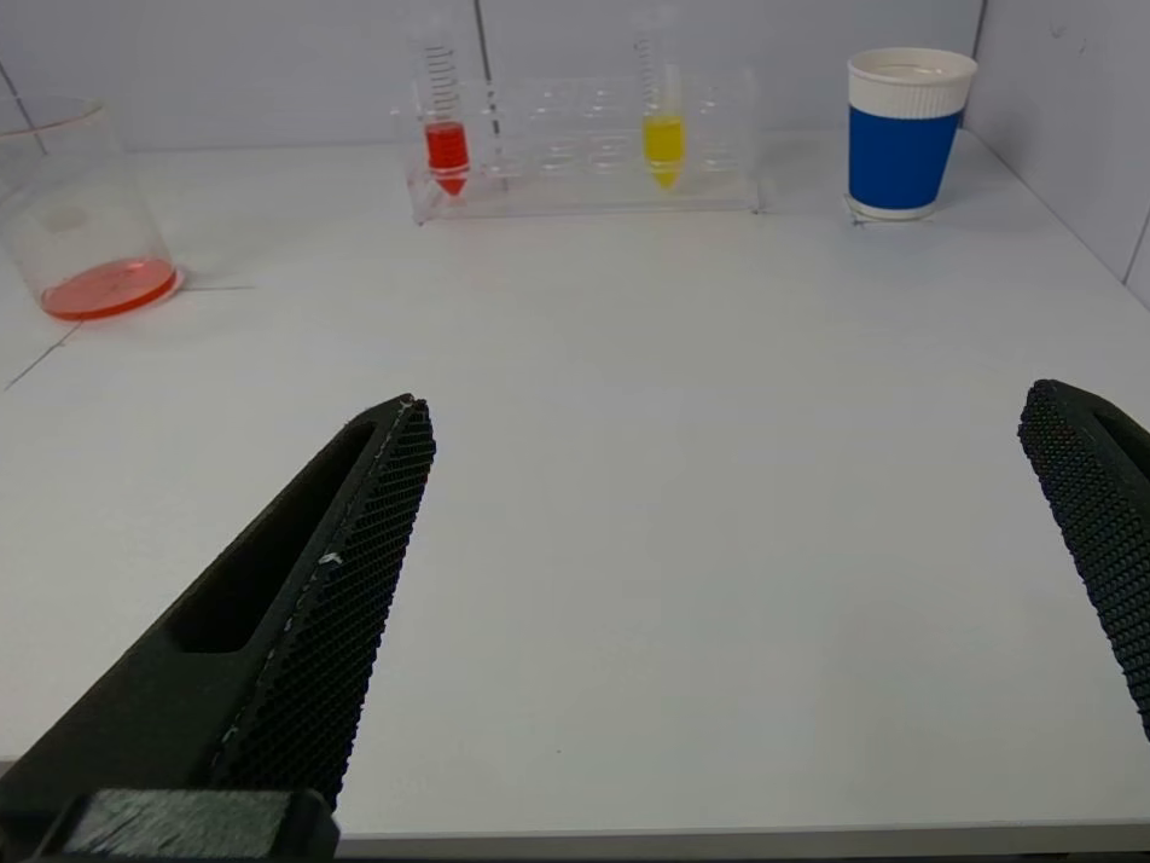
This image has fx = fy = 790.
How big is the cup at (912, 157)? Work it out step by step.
True size ≈ 11.0 cm
Edges: (912, 48), (912, 219)
Apparent size = 219 − 48 = 171 px
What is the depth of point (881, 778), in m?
0.220
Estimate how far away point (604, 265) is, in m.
0.479
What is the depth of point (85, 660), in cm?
26.1
